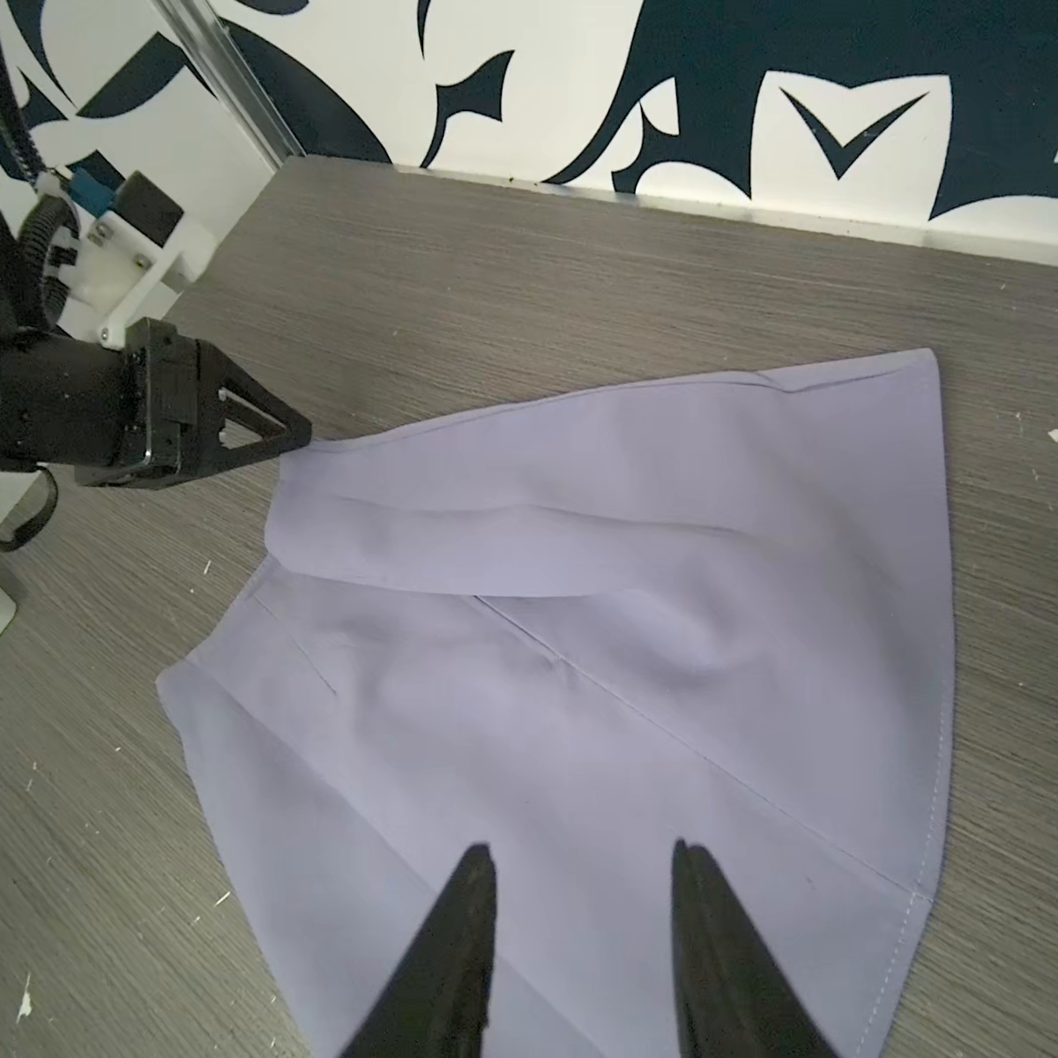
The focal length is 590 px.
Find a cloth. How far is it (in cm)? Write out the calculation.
Location: (585, 633)
Endpoints: (181, 737), (951, 701)
Apparent size = √((951 − 181)² + (737 − 701)²) = 771 px
True size ≈ 44.4 cm
Depth = focal length × true size / apparent size = 590 × 44.4 / 771 = 34.0 cm
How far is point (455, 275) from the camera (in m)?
0.501
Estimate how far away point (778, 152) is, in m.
0.415
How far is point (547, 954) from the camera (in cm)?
27.2
